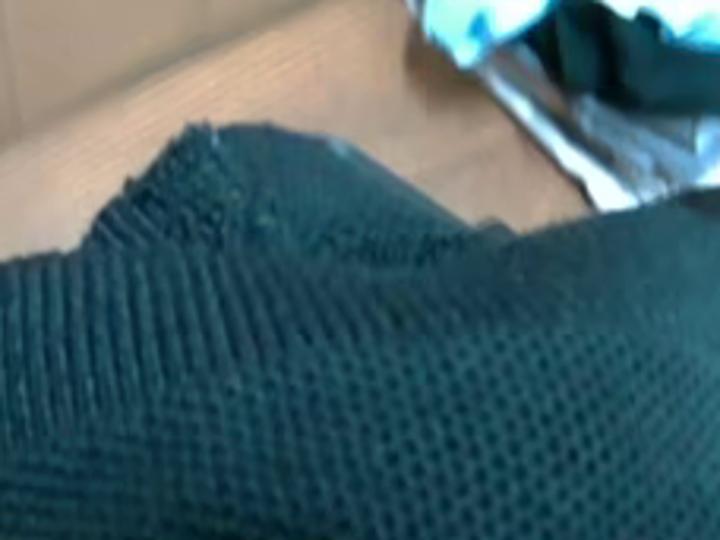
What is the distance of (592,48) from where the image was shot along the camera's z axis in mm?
639

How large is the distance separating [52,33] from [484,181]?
0.969ft

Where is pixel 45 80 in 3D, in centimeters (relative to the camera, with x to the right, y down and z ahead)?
(-20.0, -12.0, 63.4)

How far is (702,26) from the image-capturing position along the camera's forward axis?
0.611 meters

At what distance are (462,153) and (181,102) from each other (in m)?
0.193

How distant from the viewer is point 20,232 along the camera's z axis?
62.3 centimetres

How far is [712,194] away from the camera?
24.2 cm

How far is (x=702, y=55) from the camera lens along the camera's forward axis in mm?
620

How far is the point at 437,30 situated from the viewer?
2.239ft

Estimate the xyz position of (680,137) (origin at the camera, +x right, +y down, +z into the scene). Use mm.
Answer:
(191, -80, 655)

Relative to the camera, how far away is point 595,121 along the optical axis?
26.52 inches

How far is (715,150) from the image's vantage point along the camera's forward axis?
66.2 centimetres

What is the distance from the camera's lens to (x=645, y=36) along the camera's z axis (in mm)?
613

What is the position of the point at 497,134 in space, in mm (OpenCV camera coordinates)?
(90, -92, 723)
